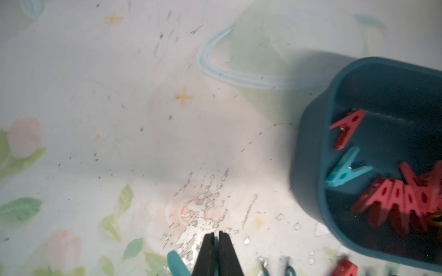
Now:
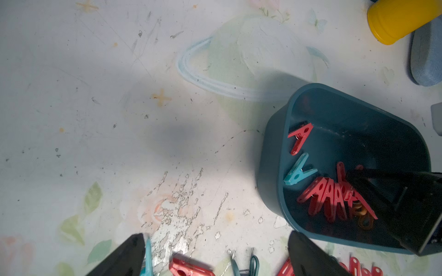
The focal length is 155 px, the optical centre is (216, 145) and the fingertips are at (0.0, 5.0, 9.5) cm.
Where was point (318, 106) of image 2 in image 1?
[372, 86]
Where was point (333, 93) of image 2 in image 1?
[395, 67]
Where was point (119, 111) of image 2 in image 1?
[145, 115]
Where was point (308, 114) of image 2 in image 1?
[358, 99]
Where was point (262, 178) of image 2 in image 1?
[298, 178]
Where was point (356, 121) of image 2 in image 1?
[431, 100]
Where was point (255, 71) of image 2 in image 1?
[285, 55]
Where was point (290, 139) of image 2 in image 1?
[333, 131]
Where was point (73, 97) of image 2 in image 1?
[105, 105]
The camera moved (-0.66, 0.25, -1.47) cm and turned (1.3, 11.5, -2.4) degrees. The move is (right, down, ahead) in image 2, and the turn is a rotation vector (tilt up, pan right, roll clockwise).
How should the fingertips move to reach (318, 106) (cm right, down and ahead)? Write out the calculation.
Match in image 1: (372, 86)
Lens distortion: small
Without the rotation = (372, 86) rotated by (-1.3, -11.5, 2.4) degrees = (320, 104)
Parallax in x = 320 - 318 = 2 px, too small to triangulate
Depth: about 21.5 cm
Right of the camera: about 14.1 cm
Down from the camera: about -5.2 cm
Offset = (right, down, depth) - fingertips = (14.1, -5.2, 21.5) - (0.0, 5.0, 9.5) = (14.1, -10.2, 12.0) cm
Would the fingertips close on that exact spot? no
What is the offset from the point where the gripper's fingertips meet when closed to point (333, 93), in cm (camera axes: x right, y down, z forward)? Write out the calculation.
Match in image 1: (395, 67)
Lens distortion: small
Without the rotation = (395, 67) rotated by (-1.3, -11.5, 2.4) degrees = (337, 90)
Parallax in x = 337 - 333 = 4 px, too small to triangulate
Depth: about 18.8 cm
Right of the camera: about 14.3 cm
Down from the camera: about -6.0 cm
Offset = (right, down, depth) - fingertips = (14.3, -6.0, 18.8) - (0.0, 5.0, 9.5) = (14.3, -11.0, 9.3) cm
Would the fingertips close on that exact spot? no
